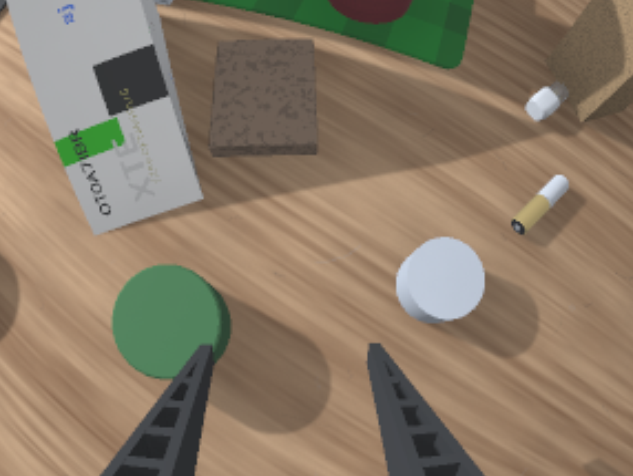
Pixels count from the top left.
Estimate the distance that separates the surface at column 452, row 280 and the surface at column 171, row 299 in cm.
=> 12 centimetres
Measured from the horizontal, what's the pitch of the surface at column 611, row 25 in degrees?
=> 90 deg
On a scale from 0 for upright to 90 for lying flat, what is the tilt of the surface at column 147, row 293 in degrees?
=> 90 deg
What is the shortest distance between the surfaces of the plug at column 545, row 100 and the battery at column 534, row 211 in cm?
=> 4 centimetres
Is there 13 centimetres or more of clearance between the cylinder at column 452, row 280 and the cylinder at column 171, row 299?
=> No
